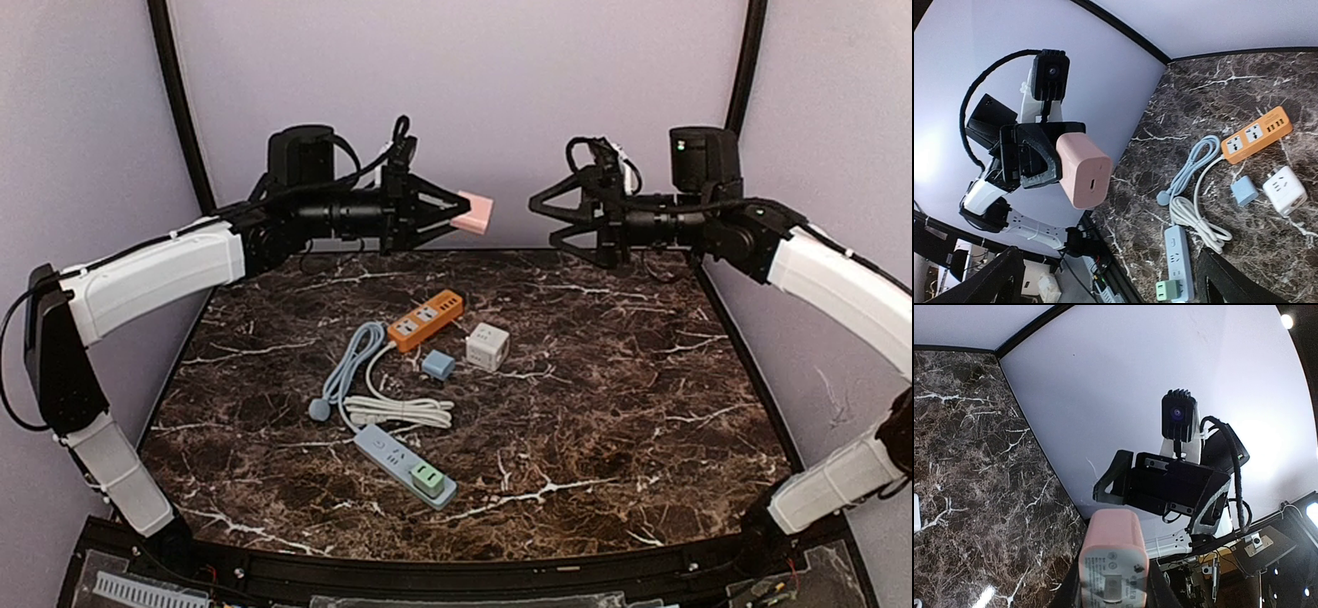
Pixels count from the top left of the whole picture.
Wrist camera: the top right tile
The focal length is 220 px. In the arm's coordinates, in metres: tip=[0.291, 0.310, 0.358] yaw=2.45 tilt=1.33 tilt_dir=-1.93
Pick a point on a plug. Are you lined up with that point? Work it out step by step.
Plug: at (1082, 171)
Where the gripper would land if lowered vertically: (1278, 266)
Error right in the image ≈ -0.015 m
Error up in the image ≈ 0.058 m
Image right, in the arm's axes = (cos(yaw), sin(yaw)) = (cos(2.45), sin(2.45)) = (-0.770, 0.638)
Image up, in the arm's axes = (-sin(yaw), cos(yaw)) = (-0.638, -0.770)
Move = error right * image right + error up * image up = -0.015 * (-0.770, 0.638) + 0.058 * (-0.638, -0.770) = (-0.025, -0.054) m
Target = tip + move = (0.291, 0.310) + (-0.025, -0.054) = (0.266, 0.256) m
Distance to move = sqrt((-0.025)^2 + (-0.054)^2) = 0.060 m
Lined up (within 0.02 m)? 0.060 >= 0.02, so no
